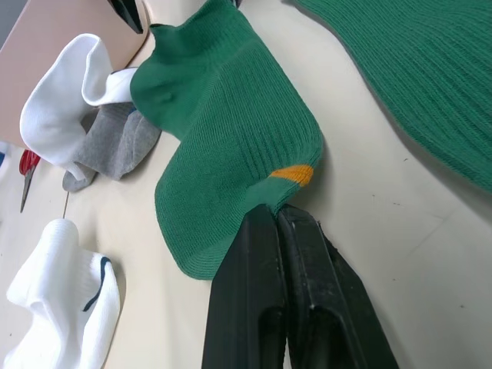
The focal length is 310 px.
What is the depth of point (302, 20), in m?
0.164
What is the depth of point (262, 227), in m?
0.074
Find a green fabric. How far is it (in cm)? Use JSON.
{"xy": [211, 86], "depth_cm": 16.2}
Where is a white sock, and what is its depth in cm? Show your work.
Pixel: (79, 81)
Opposite edges: (43, 158), (107, 54)
Apparent size = √((107 - 43)² + (158 - 54)²) = 122 px
Physical size ≈ 10.3 cm
Depth = focal length · physical size / apparent size = 310 · 10.3 / 122 = 26.2 cm
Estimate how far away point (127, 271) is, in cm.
19.2
